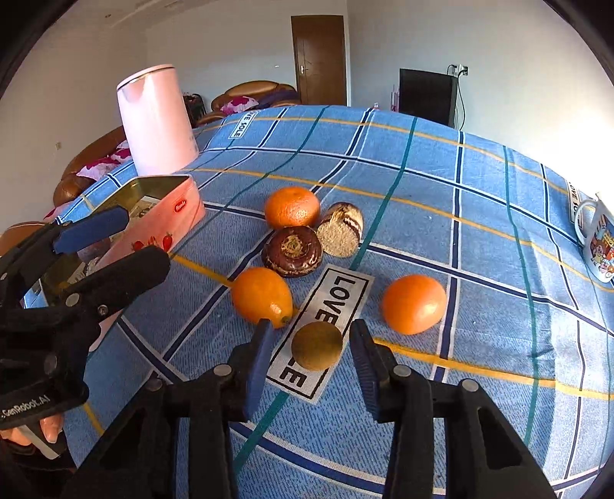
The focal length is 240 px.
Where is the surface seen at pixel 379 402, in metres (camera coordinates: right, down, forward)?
(0.022, 0.044, 0.064)

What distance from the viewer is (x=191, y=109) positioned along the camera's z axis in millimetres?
2879

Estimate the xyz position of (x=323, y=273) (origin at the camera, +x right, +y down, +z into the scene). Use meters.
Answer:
(0.010, 0.007, 0.173)

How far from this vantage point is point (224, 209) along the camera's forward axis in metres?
0.24

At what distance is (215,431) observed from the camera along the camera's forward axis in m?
0.05

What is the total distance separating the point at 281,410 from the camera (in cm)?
10.8

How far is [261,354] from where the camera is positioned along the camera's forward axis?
8.7 cm

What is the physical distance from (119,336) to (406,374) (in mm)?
201

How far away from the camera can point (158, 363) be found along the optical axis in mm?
124

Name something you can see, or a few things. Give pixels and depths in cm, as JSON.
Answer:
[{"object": "blue checked tablecloth", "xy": [441, 184], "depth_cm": 25.4}, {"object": "small greenish-brown fruit", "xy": [317, 346], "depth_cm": 11.4}]

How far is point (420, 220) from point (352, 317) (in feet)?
0.42

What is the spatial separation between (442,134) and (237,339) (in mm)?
371

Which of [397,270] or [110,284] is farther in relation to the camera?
[397,270]

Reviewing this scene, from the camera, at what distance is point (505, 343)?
114 mm

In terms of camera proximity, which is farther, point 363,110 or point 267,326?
point 363,110

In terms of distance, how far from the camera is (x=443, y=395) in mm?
62

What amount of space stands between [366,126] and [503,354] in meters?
0.34

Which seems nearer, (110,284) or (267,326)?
(110,284)
